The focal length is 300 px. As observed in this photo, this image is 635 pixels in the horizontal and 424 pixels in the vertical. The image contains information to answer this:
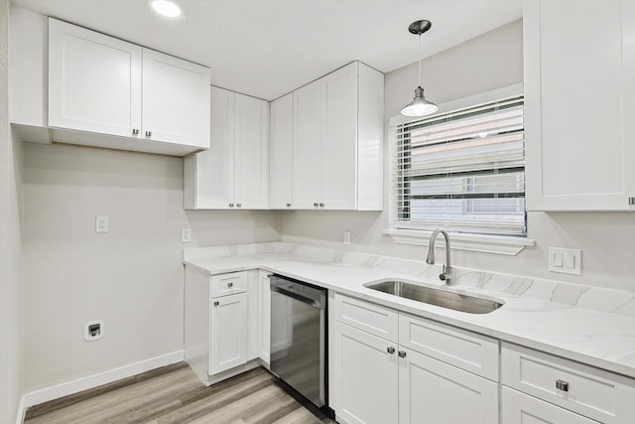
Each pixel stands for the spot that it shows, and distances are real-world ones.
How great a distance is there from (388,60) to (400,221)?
3.94ft

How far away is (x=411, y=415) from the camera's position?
4.94ft

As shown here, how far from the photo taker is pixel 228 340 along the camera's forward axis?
2396 millimetres

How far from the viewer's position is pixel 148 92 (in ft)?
6.71

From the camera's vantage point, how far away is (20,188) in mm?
1952

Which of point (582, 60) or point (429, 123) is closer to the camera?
point (582, 60)

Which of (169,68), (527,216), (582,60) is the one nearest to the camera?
(582,60)

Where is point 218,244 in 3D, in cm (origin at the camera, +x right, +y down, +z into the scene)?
(-97, 32, 299)

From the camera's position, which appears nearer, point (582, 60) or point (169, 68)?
point (582, 60)

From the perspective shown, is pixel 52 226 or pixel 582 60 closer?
pixel 582 60

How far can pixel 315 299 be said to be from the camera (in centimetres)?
204

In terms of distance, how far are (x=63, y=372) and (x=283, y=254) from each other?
75.5 inches

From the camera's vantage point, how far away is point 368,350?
1712 millimetres

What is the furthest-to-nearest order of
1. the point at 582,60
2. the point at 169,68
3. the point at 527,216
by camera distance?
the point at 169,68
the point at 527,216
the point at 582,60

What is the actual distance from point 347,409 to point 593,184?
1.71 metres

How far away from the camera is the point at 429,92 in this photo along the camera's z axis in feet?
7.13

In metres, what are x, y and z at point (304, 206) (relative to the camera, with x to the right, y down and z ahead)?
(-0.12, -0.05, 2.68)

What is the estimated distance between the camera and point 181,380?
95.7 inches

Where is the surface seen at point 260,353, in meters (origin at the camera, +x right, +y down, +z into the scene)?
(-0.48, 1.19, 2.56)

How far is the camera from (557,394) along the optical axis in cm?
108

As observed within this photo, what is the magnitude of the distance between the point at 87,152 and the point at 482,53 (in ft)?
9.30

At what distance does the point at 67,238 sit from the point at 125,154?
0.75 m

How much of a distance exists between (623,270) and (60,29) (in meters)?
3.19
